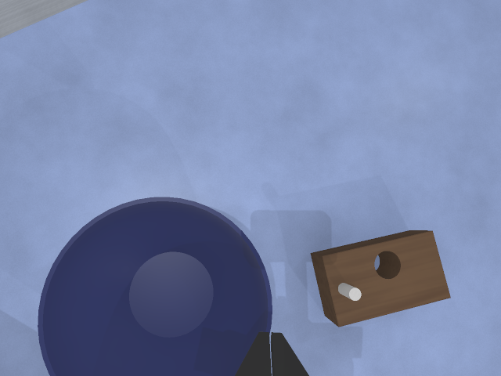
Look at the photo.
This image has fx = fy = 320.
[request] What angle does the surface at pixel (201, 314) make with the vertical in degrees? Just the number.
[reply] 89
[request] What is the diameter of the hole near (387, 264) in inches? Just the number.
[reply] 0.7
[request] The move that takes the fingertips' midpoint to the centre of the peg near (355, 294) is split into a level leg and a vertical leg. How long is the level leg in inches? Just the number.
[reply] 2.4
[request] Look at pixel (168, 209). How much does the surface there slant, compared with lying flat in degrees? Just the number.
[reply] 64
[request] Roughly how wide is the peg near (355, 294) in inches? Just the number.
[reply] 0.3
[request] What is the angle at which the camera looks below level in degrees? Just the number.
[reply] 81
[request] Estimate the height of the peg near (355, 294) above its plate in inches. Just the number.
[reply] 0.7
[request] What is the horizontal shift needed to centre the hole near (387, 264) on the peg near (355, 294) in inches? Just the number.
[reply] 1.4
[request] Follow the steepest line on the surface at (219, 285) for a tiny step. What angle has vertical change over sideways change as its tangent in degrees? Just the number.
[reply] 47
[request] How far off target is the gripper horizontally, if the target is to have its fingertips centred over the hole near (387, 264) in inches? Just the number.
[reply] 3.7
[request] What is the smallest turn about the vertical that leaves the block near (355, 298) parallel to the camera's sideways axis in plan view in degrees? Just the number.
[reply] 12
